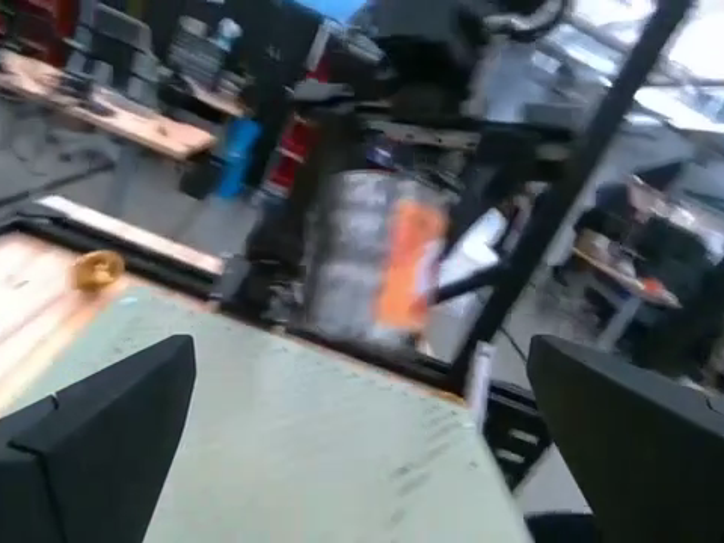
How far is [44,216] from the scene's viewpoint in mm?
756

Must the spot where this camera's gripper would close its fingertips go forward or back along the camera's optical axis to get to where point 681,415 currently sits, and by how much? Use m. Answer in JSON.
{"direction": "back", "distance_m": 0.038}

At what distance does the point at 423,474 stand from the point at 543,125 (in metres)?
0.235

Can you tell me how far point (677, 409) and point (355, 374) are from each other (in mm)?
353

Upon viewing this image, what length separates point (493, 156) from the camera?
29.9 cm

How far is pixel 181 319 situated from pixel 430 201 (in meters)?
0.226

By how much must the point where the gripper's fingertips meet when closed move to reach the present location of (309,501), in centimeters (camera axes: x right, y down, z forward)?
(-3.1, 10.8, 15.9)

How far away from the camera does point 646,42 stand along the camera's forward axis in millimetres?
671

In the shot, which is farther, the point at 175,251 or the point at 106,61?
the point at 106,61

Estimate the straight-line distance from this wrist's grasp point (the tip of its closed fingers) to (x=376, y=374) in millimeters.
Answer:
330

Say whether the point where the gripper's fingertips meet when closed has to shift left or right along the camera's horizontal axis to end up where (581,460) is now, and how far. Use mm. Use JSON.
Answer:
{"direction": "right", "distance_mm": 39}

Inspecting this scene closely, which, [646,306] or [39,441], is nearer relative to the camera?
[39,441]

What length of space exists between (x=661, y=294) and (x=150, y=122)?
4442mm

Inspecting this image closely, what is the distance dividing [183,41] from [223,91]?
1.770 ft

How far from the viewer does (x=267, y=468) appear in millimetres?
278

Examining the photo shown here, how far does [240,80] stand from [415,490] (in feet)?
15.411

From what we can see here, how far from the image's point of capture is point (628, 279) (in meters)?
4.712

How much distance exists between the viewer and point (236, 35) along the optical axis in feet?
14.320

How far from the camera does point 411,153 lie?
33.6 centimetres

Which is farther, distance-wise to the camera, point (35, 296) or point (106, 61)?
point (106, 61)

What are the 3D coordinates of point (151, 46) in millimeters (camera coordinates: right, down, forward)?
(-1838, -1966, 4110)

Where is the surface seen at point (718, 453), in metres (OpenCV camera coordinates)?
(0.046, 0.023, 0.066)

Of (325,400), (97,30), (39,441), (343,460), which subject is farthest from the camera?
(97,30)

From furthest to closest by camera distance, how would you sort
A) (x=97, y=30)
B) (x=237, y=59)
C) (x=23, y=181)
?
(x=237, y=59) > (x=97, y=30) > (x=23, y=181)

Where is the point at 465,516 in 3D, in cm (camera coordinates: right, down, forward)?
(6.5, 15.6, 31.3)

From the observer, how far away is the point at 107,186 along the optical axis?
11.162 feet

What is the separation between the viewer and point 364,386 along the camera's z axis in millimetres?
407
